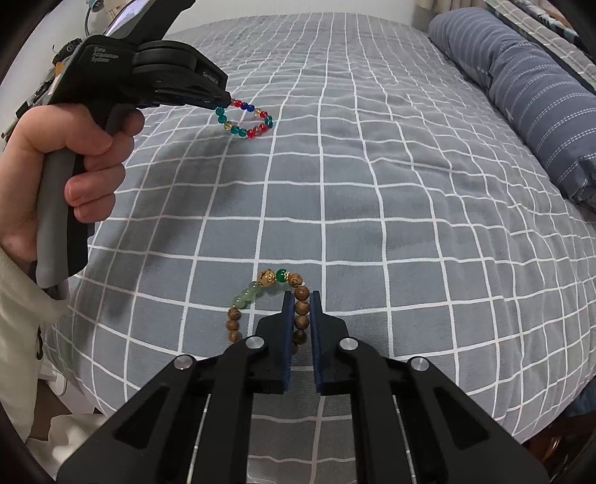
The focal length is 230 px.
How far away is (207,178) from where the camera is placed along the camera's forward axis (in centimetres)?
20.3

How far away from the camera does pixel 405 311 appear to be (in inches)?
5.74

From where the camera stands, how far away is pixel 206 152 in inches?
8.67

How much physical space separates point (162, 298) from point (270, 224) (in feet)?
0.342

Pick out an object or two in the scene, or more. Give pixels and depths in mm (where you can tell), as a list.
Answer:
- wooden bracelet [253,292]
- bedspread [373,149]: 223 mm

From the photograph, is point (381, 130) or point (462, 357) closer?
point (462, 357)

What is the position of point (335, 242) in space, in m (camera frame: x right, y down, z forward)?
(0.024, 0.000, 0.173)

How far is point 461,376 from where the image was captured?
11.5 centimetres

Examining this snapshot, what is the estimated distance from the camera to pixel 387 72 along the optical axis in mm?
377

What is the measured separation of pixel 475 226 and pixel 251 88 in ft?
1.232

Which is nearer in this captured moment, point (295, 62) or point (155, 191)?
point (155, 191)

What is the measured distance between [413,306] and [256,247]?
0.123 meters

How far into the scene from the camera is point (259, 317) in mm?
144

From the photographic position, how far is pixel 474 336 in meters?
0.129

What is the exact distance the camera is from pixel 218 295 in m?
0.151

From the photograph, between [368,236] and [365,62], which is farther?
[365,62]

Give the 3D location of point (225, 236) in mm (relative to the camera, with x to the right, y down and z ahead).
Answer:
(-62, -5, 174)

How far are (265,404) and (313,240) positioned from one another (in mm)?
122
